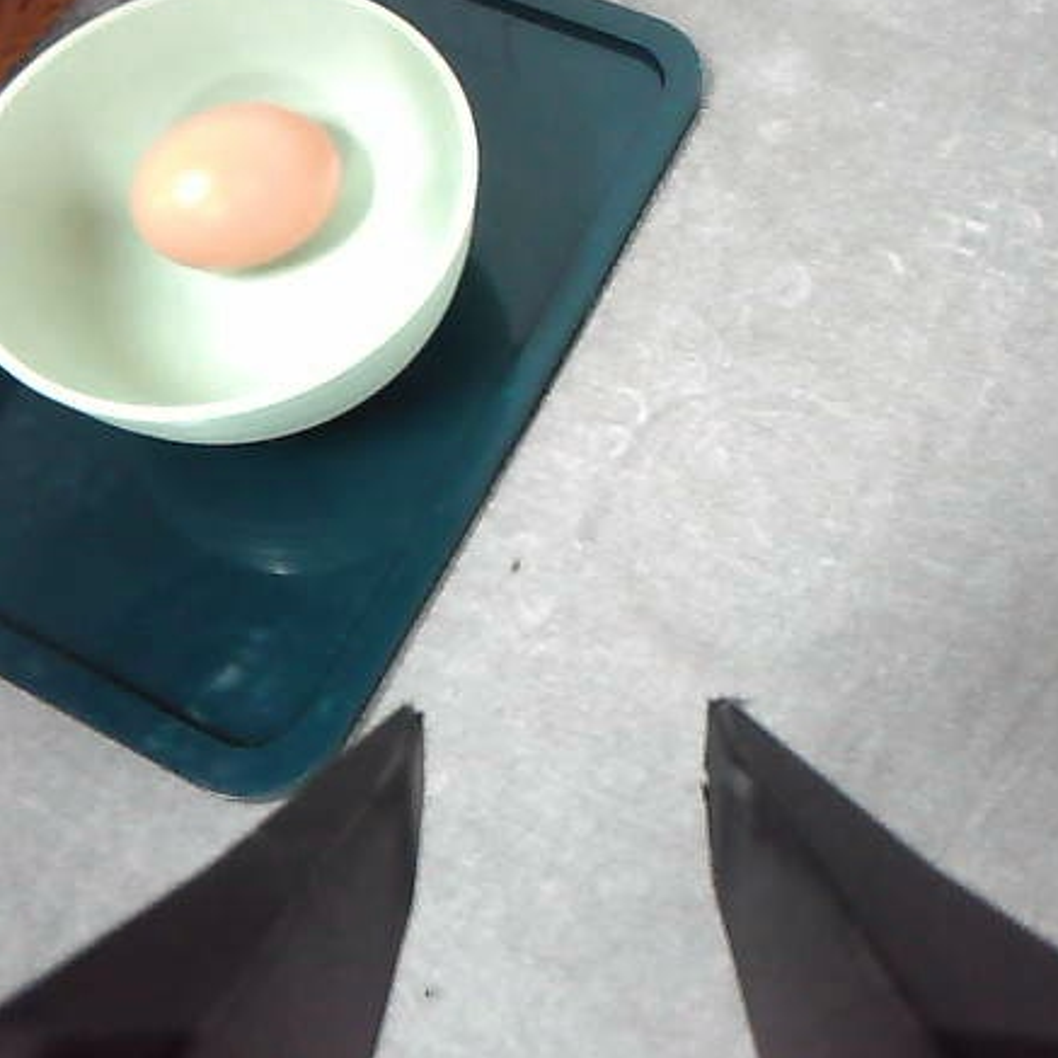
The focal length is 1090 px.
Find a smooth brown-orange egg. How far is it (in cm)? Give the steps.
Location: (238, 185)
Edges: (131, 186), (340, 186)
Apparent span = 340 - 131 = 209 px
Actual span ~ 5.8 cm
Distance from the camera = focal length * actual span / apparent span = 1090 * 5.8 / 209 = 30.2 cm
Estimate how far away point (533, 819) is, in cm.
27.3
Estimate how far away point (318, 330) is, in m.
0.319
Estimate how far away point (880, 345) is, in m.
0.317
